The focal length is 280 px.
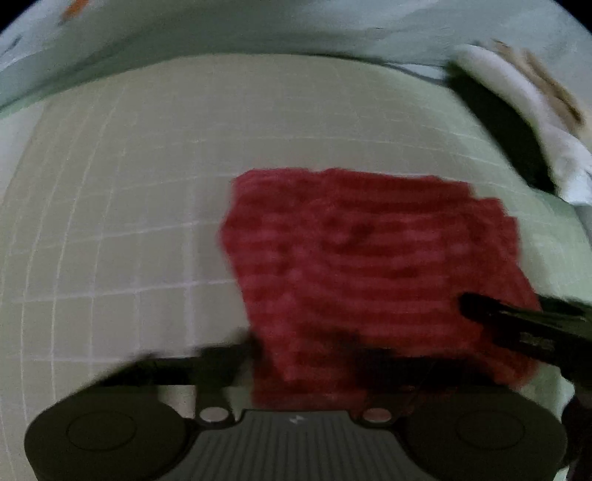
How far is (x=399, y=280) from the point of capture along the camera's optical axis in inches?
6.62

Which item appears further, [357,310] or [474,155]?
[474,155]

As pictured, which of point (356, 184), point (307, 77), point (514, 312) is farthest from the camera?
point (307, 77)

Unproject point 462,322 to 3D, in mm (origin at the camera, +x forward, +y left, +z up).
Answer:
(162, -114, -35)

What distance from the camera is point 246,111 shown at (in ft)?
0.728

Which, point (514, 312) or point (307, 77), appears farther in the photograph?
point (307, 77)

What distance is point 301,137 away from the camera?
0.723 ft

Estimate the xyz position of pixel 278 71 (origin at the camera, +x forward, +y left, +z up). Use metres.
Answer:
(0.263, 0.020, 0.233)

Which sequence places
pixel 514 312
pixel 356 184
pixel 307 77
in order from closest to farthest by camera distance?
1. pixel 514 312
2. pixel 356 184
3. pixel 307 77

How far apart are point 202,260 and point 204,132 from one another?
118 mm

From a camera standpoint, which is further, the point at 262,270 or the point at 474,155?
the point at 474,155

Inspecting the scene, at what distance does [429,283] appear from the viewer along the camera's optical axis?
0.171 metres

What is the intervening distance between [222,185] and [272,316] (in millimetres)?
103

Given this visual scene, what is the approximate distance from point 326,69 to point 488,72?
30.0cm

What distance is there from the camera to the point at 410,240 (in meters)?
0.185

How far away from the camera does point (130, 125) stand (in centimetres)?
19.4

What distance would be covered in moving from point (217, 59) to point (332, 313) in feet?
1.053

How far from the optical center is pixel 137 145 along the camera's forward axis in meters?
0.186

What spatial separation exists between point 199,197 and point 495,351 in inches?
9.45

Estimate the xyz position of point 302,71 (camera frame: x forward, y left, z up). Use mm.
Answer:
(273, -9, 243)

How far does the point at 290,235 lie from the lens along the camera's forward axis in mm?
163

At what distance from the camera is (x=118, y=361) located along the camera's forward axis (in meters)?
0.130

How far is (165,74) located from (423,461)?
0.365 metres
